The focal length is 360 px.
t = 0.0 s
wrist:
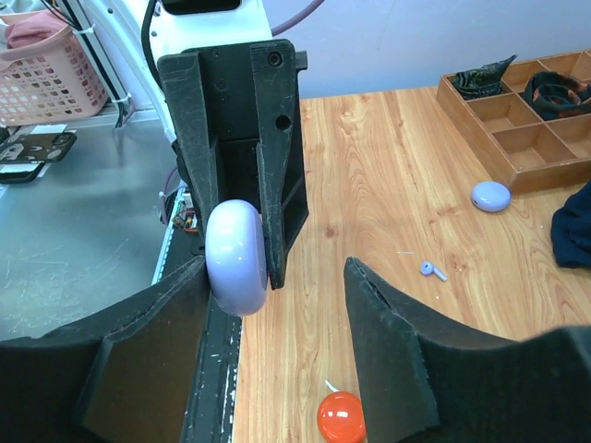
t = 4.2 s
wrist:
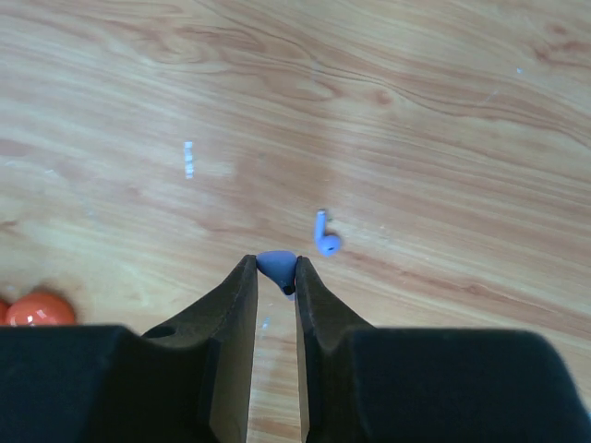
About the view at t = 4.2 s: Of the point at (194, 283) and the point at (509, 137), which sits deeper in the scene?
Of the point at (194, 283) and the point at (509, 137), the camera is farther from the point at (194, 283).

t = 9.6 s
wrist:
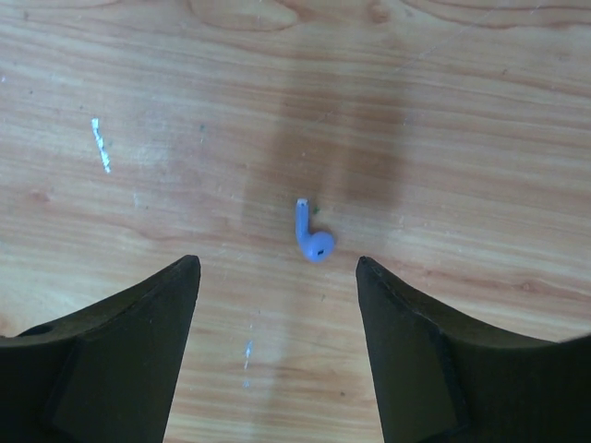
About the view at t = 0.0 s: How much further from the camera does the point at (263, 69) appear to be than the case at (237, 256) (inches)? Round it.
The distance from the camera to the point at (263, 69) exceeds that to the case at (237, 256) by 2 inches.

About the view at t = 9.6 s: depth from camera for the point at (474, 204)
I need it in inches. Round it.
Along the camera's viewing axis, the point at (474, 204) is 7 inches out.

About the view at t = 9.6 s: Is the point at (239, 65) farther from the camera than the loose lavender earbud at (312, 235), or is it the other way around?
For the point at (239, 65) versus the loose lavender earbud at (312, 235), the deeper object is the loose lavender earbud at (312, 235).

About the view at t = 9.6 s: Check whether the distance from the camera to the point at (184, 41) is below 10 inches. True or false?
true

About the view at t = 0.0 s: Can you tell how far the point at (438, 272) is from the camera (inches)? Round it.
From where the picture was taken, the point at (438, 272) is about 18 inches away.

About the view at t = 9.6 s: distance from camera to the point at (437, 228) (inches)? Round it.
In camera coordinates, the point at (437, 228) has a depth of 7 inches.

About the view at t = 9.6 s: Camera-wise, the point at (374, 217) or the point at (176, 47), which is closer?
When the point at (374, 217) and the point at (176, 47) are compared by distance to the camera, the closer is the point at (176, 47).

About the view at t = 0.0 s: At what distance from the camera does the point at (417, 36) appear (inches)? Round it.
The depth of the point at (417, 36) is 26 inches.

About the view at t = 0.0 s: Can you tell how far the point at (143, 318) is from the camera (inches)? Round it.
Looking through the camera, the point at (143, 318) is about 3 inches away.

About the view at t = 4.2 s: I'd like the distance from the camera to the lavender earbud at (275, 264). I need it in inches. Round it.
The camera depth at the lavender earbud at (275, 264) is 5 inches.

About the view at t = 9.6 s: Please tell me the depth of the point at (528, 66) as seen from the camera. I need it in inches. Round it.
The camera sees the point at (528, 66) at a depth of 6 inches.

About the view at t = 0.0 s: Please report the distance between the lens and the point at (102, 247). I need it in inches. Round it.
The range from the camera to the point at (102, 247) is 21 inches.

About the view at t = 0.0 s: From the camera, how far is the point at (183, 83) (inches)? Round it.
Judging by eye, the point at (183, 83) is 7 inches from the camera.

